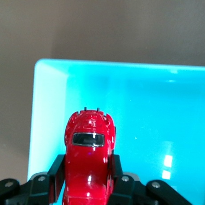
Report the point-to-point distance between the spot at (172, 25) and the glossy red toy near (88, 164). I'd say 274 mm.
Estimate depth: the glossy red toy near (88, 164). Approximately 138 mm.
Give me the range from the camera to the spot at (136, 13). Roughly 305 mm from the viewpoint.
